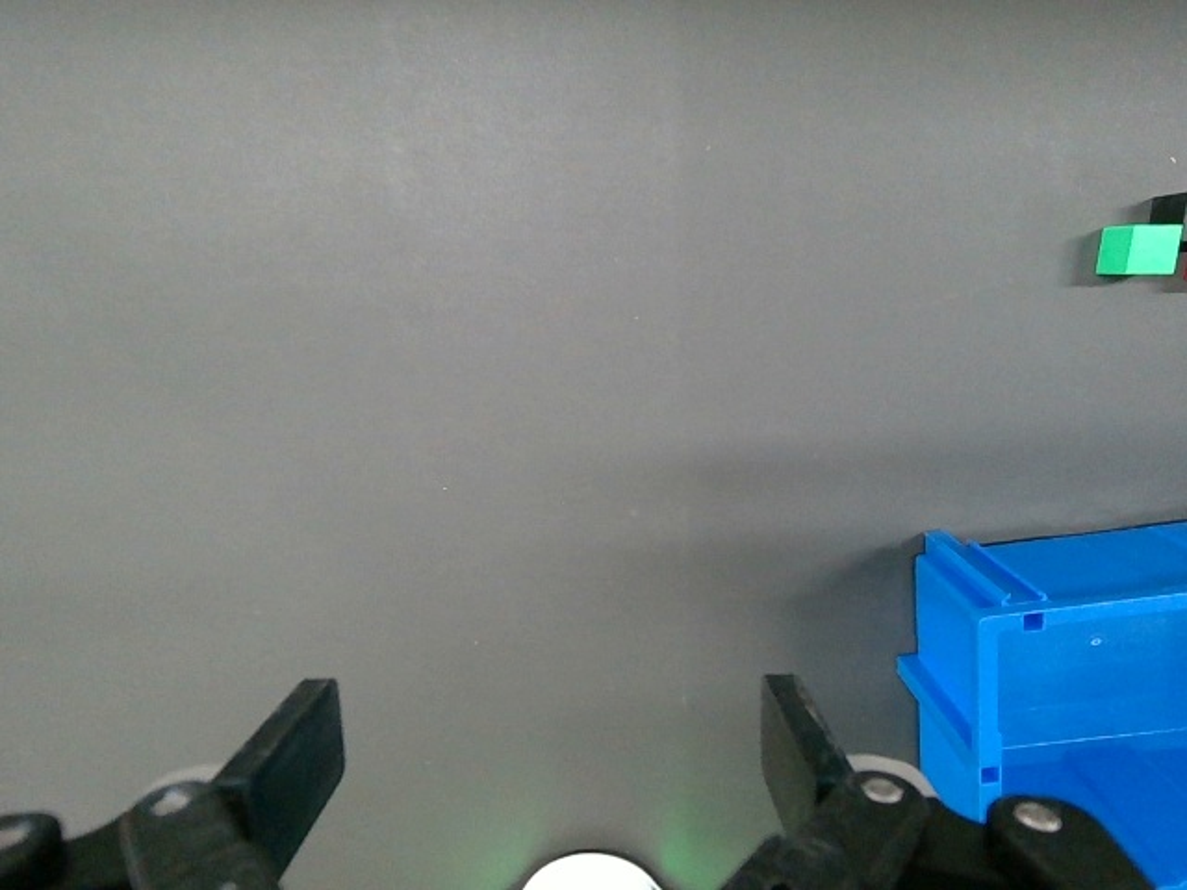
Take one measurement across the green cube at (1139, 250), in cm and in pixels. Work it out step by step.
Real size ≈ 3.4 cm
Opposite edges: (1139, 225), (1139, 273)
Apparent size = 273 − 225 = 48 px
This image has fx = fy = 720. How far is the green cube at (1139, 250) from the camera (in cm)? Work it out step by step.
Distance = focal length × real size ÷ apparent size = 720 × 3.4 ÷ 48 = 51.0 cm
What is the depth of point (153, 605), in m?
0.632
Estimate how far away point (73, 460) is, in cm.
60.0
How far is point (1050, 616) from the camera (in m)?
0.462
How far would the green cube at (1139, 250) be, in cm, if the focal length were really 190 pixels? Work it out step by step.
Distance = focal length × real size ÷ apparent size = 190 × 3.4 ÷ 48 = 13.5 cm
